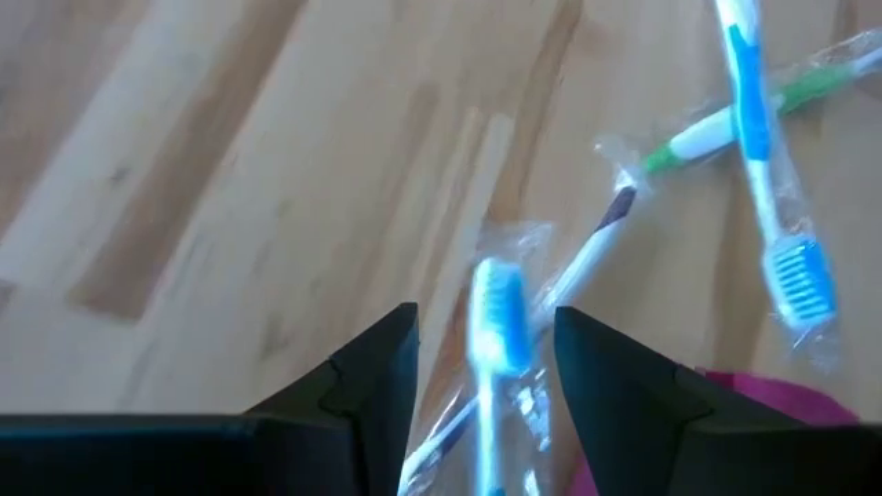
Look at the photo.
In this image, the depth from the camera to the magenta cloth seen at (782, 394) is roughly 6in.
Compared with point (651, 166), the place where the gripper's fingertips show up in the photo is lower.
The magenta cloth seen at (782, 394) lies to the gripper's right.
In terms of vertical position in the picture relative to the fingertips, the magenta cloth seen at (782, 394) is further down.
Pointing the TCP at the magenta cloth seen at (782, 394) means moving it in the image down.
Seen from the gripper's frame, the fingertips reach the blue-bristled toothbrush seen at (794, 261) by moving 4in to the right, 0in up and 2in forward.
